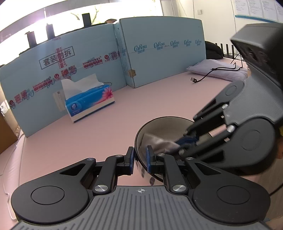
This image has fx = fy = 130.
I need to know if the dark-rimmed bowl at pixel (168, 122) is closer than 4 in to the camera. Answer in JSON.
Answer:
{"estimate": false}
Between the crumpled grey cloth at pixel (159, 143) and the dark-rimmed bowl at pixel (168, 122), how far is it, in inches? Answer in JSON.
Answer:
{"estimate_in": 1.6}
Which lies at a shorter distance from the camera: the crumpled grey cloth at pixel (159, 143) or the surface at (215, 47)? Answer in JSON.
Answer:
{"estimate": "crumpled grey cloth at pixel (159, 143)"}
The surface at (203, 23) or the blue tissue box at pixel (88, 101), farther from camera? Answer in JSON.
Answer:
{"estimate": "surface at (203, 23)"}
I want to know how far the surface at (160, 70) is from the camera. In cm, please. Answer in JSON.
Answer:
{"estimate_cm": 53.3}
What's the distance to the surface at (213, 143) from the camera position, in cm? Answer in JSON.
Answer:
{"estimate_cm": 10.9}
